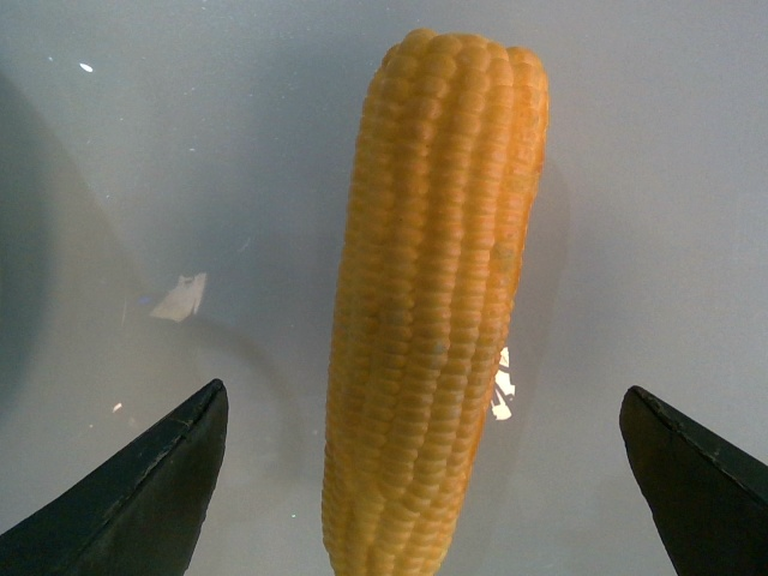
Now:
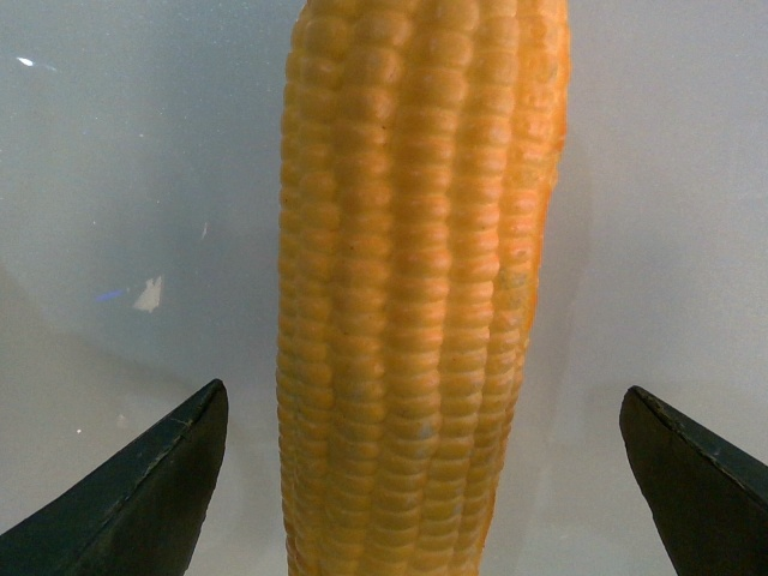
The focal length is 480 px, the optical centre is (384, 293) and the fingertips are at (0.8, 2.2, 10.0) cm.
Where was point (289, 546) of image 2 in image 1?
[329, 449]
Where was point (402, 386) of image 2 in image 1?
[425, 314]
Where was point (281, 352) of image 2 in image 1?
[341, 296]
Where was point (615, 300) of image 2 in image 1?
[585, 296]
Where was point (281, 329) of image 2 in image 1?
[342, 281]
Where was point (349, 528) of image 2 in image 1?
[380, 421]
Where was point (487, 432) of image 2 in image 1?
[481, 360]
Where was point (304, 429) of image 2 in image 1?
[354, 348]
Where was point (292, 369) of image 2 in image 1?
[348, 307]
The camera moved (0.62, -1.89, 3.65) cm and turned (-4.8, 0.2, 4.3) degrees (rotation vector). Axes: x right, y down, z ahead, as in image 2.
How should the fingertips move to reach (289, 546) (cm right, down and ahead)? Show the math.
Match in image 1: (329, 449)
Lens distortion: small
Without the rotation = (329, 449) rotated by (4.8, -0.2, -4.3) degrees = (339, 409)
Parallax in y = 409 - 546 = -137 px
Pixels from centre = 409 - 293 = 116 px
Depth = (focal length * move down - pixels from centre * move ahead) / parallax = (480 * (-1.89) - 116 * 3.65) / (-137) = (-907.2 - 423.4) / (-137) = -1330.6 / (-137) = 9.7 cm
Right of the camera = (x - centre x) * depth / focal length = (289 - 384) * 9.7 / 480 = -1.9 cm
Down from the camera = (y - centre y) * depth / focal length = (546 - 293) * 9.7 / 480 = 5.1 cm
Offset = (right, down, depth) - fingertips = (-1.9, 5.1, 9.7) - (0.8, 2.2, 10.0) = (-2.7, 2.9, -0.3) cm
Between the fingers? no
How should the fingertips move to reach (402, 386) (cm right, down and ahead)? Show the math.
Match in image 1: (425, 314)
Lens distortion: small
Without the rotation = (425, 314) rotated by (4.8, -0.2, -4.3) degrees = (423, 271)
Parallax in y = 271 - 386 = -115 px
Pixels from centre = 271 - 293 = -22 px
Depth = (focal length * move down - pixels from centre * move ahead) / parallax = (480 * (-1.89) - (-22) * 3.65) / (-115) = (-907.2 - (-80.3)) / (-115) = -826.9 / (-115) = 7.2 cm
Right of the camera = (x - centre x) * depth / focal length = (402 - 384) * 7.2 / 480 = 0.3 cm
Down from the camera = (y - centre y) * depth / focal length = (386 - 293) * 7.2 / 480 = 1.4 cm
Offset = (right, down, depth) - fingertips = (0.3, 1.4, 7.2) - (0.8, 2.2, 10.0) = (-0.5, -0.8, -2.8) cm
Between the fingers? no
